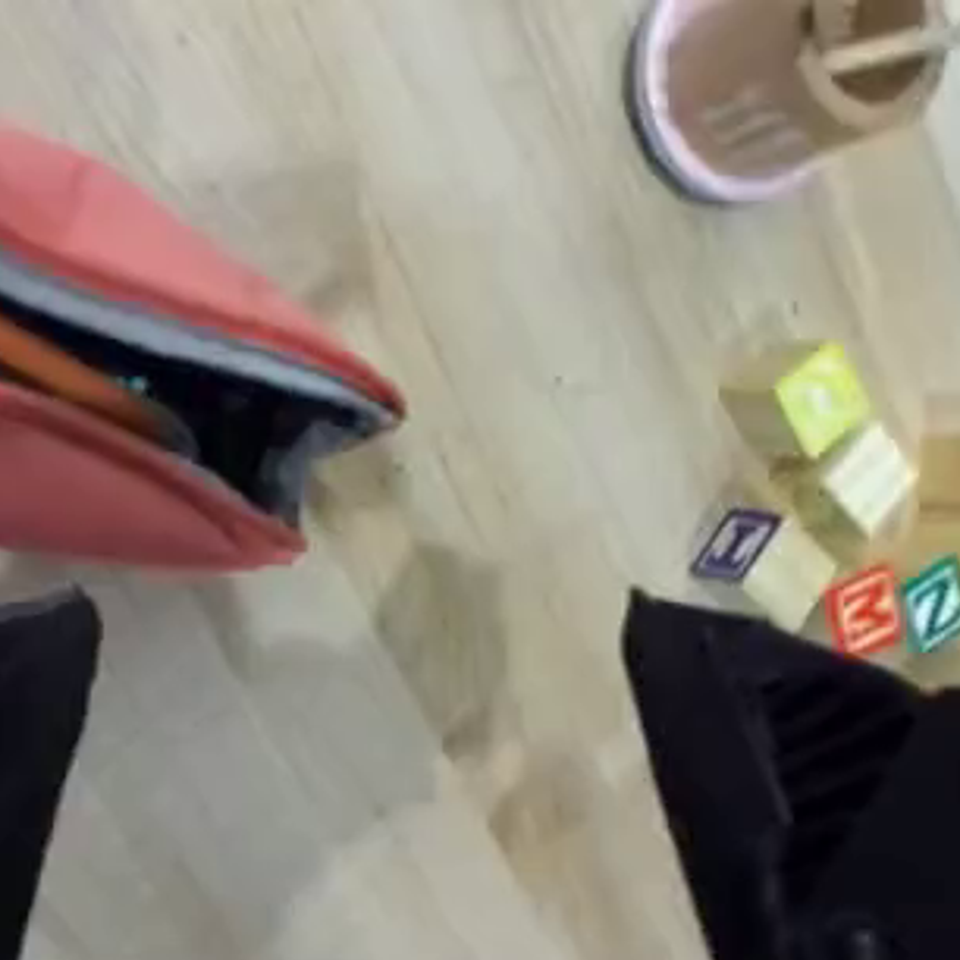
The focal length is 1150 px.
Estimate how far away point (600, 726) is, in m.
0.407
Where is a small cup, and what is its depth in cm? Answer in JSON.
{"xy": [741, 108], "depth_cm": 34.5}
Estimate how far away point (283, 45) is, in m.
0.340
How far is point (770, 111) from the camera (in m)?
0.338
